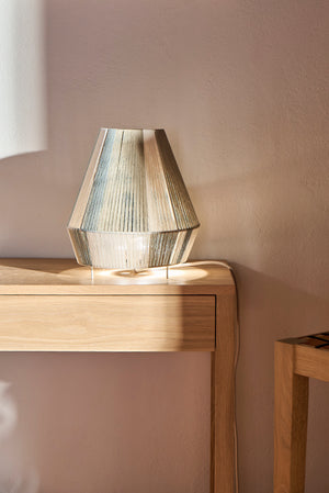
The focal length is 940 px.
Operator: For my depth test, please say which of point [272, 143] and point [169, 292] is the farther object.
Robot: point [272, 143]
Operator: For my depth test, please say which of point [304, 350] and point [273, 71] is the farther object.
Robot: point [273, 71]
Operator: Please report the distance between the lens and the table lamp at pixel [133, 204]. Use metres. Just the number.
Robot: 2.05
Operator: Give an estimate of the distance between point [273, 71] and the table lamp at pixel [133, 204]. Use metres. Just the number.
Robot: 0.55
